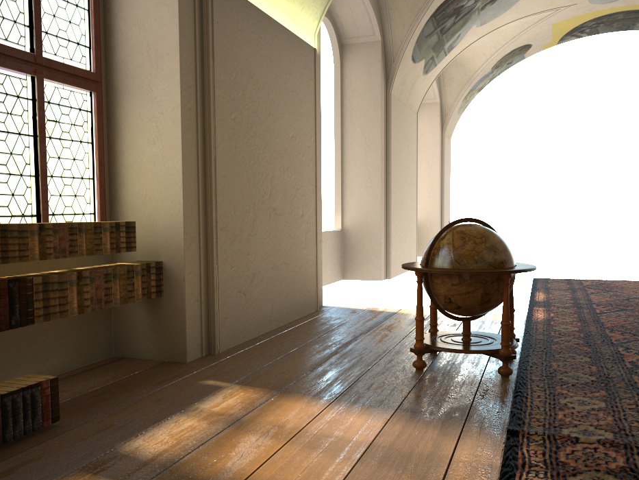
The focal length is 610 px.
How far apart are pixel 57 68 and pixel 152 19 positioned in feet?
3.56

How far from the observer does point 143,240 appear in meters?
6.24

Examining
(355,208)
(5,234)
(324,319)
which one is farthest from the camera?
(355,208)

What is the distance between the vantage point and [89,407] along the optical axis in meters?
4.70

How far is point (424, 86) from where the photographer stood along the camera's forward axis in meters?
16.2

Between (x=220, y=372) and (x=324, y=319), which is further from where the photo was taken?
(x=324, y=319)

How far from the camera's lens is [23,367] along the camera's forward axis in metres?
5.32

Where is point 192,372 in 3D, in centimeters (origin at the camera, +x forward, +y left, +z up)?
(573, 121, -126)

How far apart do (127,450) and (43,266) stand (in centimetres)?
241

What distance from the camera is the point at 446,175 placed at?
21.6 m

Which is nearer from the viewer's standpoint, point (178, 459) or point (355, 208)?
point (178, 459)

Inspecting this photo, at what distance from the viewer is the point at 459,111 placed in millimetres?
21638

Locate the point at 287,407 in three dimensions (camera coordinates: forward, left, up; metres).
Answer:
(4.67, 0.25, -1.30)

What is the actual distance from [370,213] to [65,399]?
369 inches

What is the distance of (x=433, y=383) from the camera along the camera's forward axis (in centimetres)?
530

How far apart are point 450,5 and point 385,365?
10.2 metres

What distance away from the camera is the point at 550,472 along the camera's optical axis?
134 inches

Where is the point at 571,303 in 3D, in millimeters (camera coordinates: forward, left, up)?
(9752, -4050, -1019)

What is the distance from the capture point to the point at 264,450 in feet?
12.5

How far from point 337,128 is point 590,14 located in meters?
10.1

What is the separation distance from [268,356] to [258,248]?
1568 mm

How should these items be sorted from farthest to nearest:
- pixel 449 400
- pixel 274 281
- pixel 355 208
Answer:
1. pixel 355 208
2. pixel 274 281
3. pixel 449 400

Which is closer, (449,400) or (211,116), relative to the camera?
(449,400)
